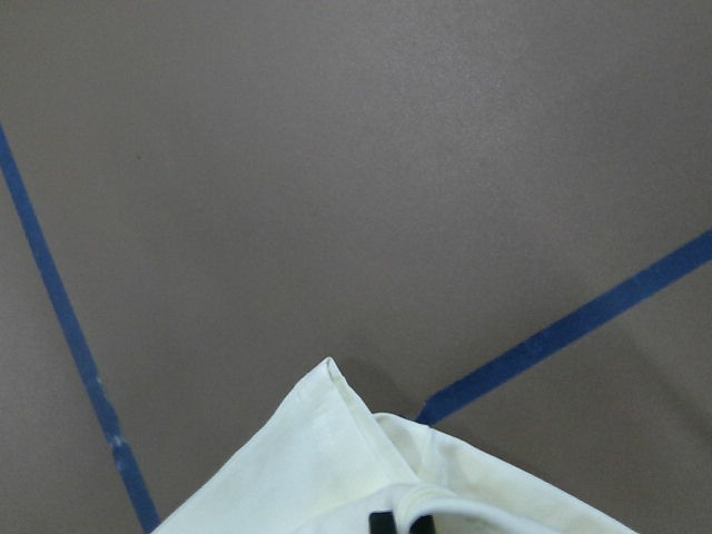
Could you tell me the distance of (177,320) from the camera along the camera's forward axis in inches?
9.92

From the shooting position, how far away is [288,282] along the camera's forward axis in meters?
0.241

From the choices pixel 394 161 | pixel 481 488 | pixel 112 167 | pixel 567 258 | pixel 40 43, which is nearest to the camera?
pixel 481 488

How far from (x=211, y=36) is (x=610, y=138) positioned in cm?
20.9

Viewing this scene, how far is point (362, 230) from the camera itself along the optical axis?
0.775 ft

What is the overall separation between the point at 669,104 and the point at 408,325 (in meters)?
0.142

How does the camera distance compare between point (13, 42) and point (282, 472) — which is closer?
point (282, 472)

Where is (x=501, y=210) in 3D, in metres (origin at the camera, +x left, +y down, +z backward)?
(-0.062, -0.024, -0.222)

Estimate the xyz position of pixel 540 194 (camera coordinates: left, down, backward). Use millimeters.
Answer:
(-78, -30, -219)

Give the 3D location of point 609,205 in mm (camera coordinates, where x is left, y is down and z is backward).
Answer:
(-103, -25, -211)

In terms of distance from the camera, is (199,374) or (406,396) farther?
(199,374)

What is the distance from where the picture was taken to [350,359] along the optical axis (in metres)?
0.225

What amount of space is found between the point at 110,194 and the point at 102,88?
66mm

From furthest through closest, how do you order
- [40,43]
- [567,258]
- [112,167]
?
[40,43], [112,167], [567,258]

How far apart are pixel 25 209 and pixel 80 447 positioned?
13.8cm

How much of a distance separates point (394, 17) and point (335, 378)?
17.6 centimetres

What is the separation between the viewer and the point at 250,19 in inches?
10.85

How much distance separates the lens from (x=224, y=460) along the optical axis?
232 mm

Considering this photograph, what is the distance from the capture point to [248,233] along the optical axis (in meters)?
0.251

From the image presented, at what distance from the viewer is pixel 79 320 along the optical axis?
267 mm

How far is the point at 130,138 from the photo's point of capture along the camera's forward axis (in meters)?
0.281

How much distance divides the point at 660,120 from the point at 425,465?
16.9 centimetres

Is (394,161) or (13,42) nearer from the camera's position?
(394,161)
